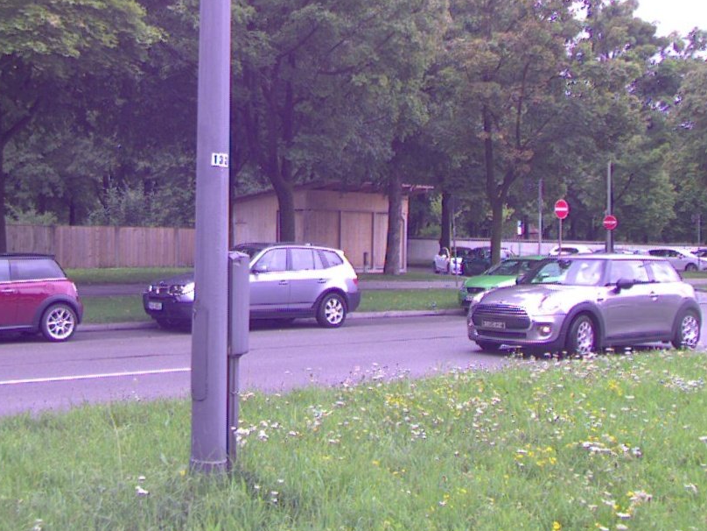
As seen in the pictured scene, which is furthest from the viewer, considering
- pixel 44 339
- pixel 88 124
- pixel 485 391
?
pixel 88 124

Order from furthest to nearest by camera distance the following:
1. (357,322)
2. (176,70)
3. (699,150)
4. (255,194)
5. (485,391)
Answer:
1. (255,194)
2. (699,150)
3. (176,70)
4. (357,322)
5. (485,391)

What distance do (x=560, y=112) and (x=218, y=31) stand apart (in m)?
21.4

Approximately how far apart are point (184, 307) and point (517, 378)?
14.6 feet

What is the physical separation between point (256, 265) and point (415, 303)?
6.47 metres

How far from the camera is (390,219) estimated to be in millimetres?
34037

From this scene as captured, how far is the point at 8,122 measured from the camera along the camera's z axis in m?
23.4

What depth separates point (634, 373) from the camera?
27.0ft

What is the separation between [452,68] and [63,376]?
21.5 meters

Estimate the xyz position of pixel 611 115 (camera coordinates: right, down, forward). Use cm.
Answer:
(672, -390, 2463)

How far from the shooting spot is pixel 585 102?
24.7 metres

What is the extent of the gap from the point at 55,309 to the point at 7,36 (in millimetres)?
4386

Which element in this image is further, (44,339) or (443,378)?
(44,339)

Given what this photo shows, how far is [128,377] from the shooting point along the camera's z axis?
9113 mm

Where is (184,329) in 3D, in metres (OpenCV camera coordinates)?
(-0.81, 0.29, 4.04)

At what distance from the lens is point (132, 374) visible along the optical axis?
9307mm

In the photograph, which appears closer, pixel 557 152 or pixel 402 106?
pixel 402 106

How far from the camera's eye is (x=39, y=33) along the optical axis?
44.7ft

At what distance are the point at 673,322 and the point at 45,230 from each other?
1090 inches

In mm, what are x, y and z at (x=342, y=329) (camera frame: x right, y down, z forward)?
(-248, 1064, 15359)

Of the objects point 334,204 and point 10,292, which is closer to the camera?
point 10,292

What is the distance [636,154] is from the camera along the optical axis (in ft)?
146

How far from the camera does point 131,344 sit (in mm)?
12157
